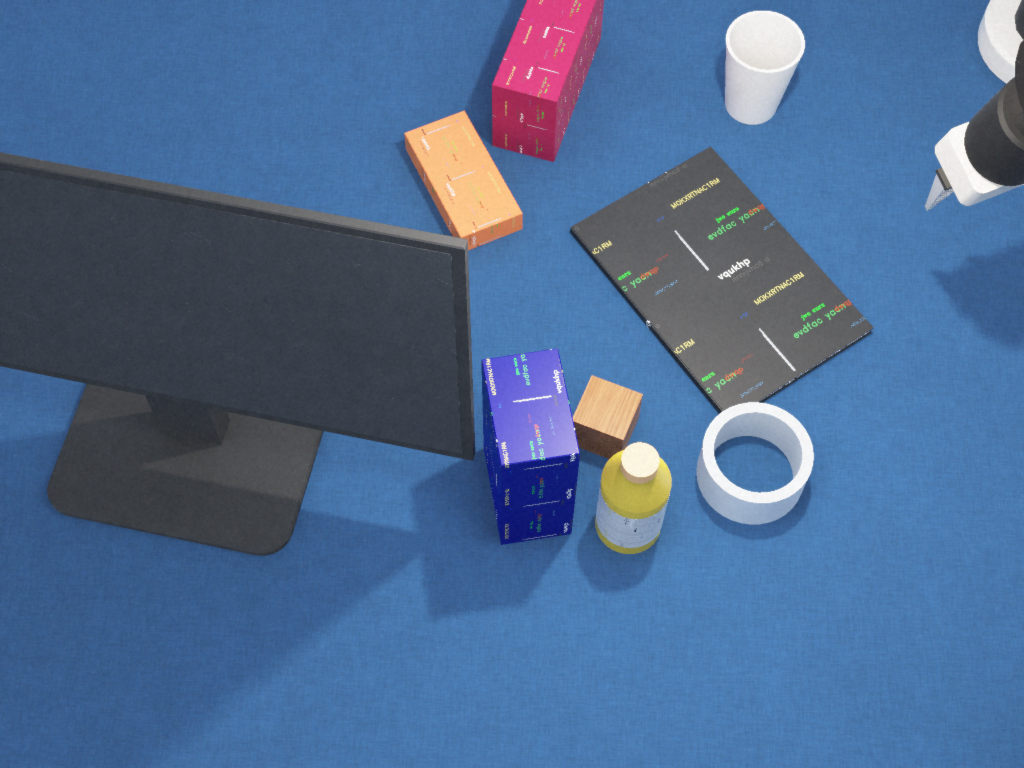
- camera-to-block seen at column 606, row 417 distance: 1.3 meters
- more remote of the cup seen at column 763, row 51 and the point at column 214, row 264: the cup seen at column 763, row 51
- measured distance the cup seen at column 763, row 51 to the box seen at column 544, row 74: 0.2 meters
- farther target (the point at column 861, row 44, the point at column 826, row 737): the point at column 861, row 44
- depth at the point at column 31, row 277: 1.1 meters
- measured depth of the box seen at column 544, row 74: 1.4 meters
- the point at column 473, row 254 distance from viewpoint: 1.5 meters
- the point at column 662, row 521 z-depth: 1.3 meters
